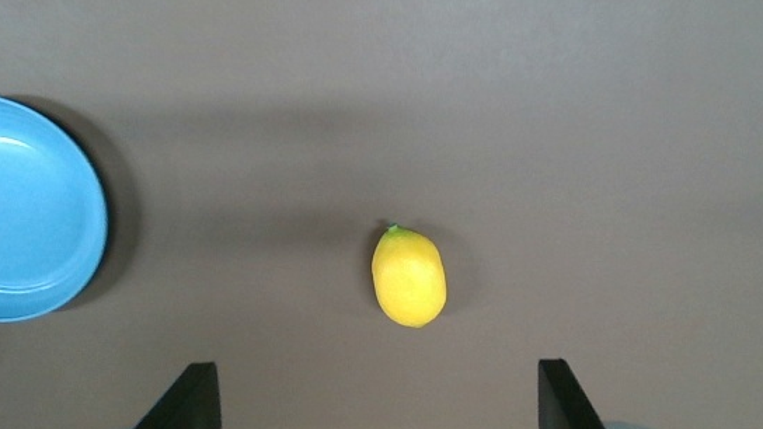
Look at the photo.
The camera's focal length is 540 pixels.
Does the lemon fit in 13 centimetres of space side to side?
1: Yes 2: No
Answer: 1
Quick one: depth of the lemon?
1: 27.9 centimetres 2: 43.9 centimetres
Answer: 2
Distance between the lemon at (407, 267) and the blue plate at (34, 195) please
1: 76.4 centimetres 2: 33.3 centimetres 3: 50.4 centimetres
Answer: 2
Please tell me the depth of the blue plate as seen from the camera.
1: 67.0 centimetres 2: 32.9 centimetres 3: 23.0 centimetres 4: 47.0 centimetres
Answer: 4
